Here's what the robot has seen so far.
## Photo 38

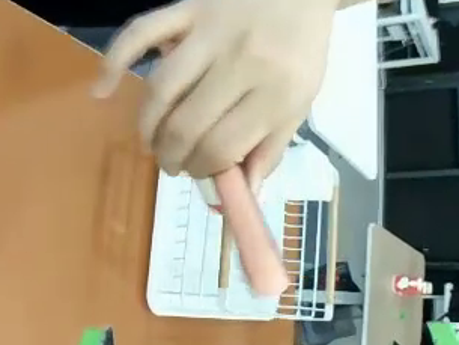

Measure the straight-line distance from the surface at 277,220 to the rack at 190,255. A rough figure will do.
Around 314mm.

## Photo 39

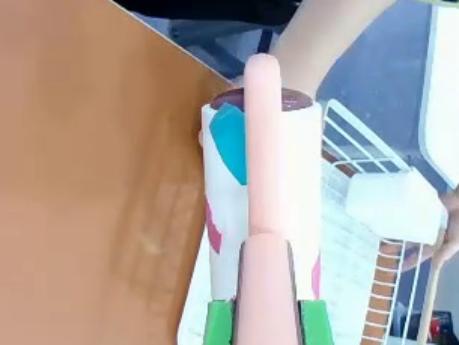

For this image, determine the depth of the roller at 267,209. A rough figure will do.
Roughly 175mm.

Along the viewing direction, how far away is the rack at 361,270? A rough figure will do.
Maybe 920mm.

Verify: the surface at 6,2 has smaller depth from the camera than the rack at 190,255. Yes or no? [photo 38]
Yes

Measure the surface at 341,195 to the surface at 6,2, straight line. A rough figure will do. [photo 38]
About 3649mm, straight-line.

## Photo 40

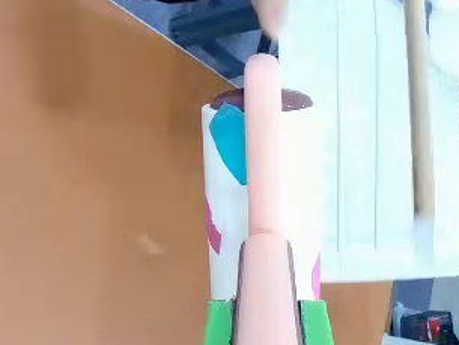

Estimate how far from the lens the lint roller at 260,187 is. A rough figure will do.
The lint roller at 260,187 sits about 175mm away.

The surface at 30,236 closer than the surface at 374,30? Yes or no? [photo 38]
Yes

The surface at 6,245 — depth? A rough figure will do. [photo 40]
Estimated at 451mm.

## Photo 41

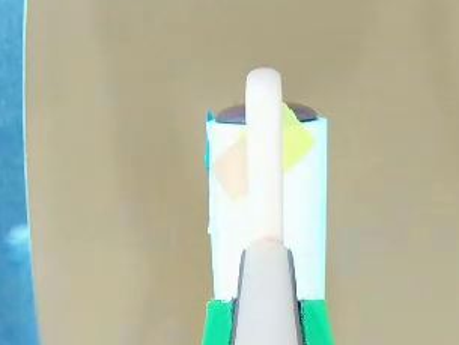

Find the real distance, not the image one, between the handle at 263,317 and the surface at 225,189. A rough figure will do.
Close to 70mm.

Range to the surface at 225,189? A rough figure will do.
Estimated at 196mm.

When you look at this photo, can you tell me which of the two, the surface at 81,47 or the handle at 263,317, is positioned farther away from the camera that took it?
The surface at 81,47, by depth.

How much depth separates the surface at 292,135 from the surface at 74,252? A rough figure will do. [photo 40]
The gap is 314mm.

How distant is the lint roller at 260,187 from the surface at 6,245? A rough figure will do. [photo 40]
Roughly 349mm.

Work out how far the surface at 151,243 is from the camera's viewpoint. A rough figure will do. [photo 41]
I'd estimate 475mm.

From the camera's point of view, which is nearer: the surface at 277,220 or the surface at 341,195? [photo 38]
The surface at 277,220 is closest.

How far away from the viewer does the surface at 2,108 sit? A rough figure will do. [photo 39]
Approximately 448mm.

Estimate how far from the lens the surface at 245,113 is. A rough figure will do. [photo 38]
Depth: 345mm.

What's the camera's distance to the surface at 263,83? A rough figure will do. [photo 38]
343mm from the camera.

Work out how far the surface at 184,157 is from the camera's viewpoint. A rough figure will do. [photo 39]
Depth: 612mm.

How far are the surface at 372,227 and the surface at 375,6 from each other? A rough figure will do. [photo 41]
188mm

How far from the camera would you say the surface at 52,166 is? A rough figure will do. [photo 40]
Roughly 487mm from the viewpoint.

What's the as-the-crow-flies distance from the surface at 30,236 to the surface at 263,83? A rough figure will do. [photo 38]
~371mm

